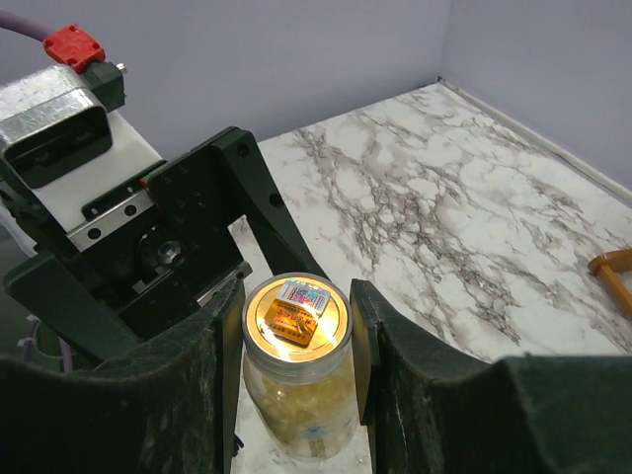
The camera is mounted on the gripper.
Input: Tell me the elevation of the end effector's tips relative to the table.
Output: 32.0 cm
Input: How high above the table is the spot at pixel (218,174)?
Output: 30.8 cm
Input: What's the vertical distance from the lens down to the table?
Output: 44.5 cm
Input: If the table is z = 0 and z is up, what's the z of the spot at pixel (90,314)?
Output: 30.0 cm
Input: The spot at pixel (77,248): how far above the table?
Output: 31.0 cm
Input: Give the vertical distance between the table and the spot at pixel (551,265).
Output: 0.0 cm
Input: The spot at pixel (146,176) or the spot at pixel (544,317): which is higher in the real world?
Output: The spot at pixel (146,176)
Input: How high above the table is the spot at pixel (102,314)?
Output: 29.7 cm
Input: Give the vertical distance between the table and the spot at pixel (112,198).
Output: 32.3 cm
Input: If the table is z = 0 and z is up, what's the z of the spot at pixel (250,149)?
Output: 31.8 cm
